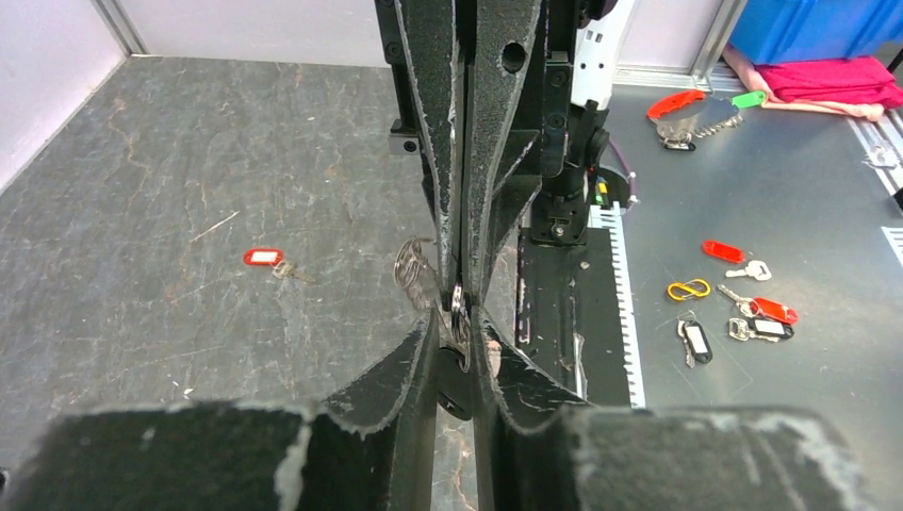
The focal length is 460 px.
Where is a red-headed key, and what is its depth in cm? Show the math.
Pixel: (716, 249)
Opposite edges: (702, 244), (744, 258)
Apparent size = √((744 - 702)² + (258 - 244)²) = 44 px
True size ≈ 5.1 cm
Depth = focal length × true size / apparent size = 460 × 5.1 / 44 = 53.3 cm
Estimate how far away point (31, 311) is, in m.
0.52
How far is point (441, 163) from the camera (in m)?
0.14
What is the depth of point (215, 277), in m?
0.54
